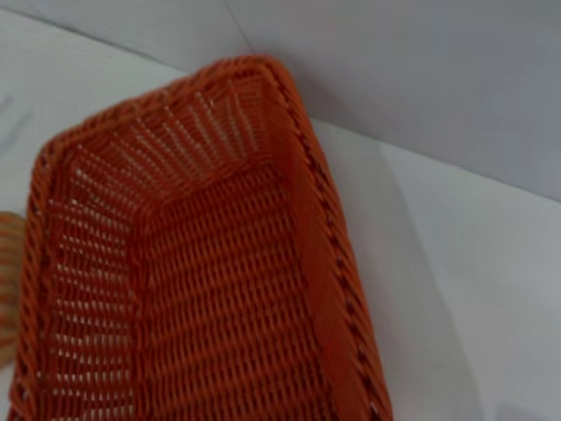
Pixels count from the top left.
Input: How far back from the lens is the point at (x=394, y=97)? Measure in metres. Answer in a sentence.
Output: From the viewpoint of this photo, the point at (x=394, y=97) is 0.343 meters away.
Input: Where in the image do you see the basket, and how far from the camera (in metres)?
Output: (x=219, y=263), 0.417 meters
